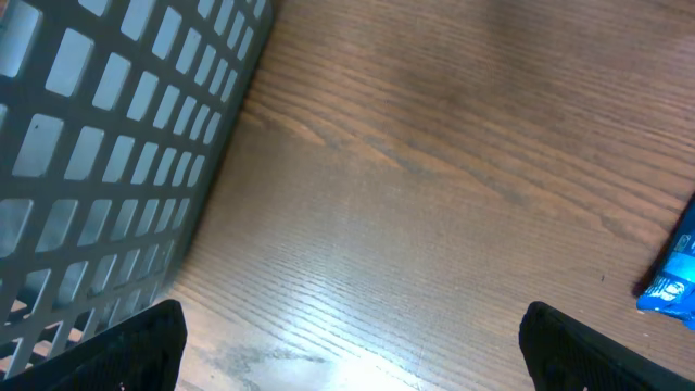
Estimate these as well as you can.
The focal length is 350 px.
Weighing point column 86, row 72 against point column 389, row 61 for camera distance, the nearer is point column 86, row 72.
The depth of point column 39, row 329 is 0.19 meters.
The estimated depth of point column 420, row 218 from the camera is 0.31 meters.
